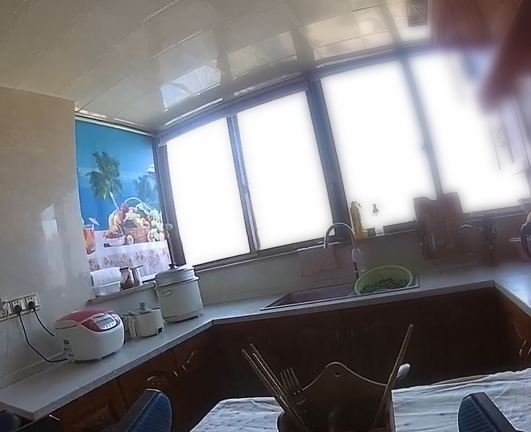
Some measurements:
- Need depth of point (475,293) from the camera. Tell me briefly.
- Maybe 1.26 m.
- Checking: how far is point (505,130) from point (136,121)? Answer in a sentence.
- It comes to 2.55 m.
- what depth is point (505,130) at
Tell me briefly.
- About 1.44 m from the camera.
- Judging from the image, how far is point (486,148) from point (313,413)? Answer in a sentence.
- They're about 2.05 m apart.
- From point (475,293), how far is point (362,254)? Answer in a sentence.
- I get 0.79 m.
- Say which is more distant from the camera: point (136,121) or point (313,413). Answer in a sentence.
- Point (136,121) sits farther back.
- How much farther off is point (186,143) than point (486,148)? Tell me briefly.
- Just about 1.00 m.
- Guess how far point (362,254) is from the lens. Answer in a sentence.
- Its depth is about 1.98 m.
